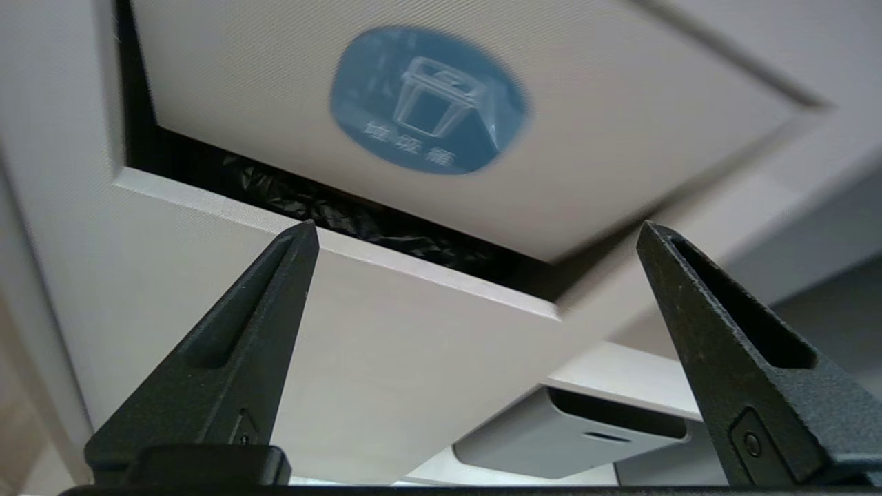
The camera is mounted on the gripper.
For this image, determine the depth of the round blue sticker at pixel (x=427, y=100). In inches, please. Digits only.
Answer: 8.3
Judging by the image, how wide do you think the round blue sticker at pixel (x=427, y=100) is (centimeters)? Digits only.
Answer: 9.0
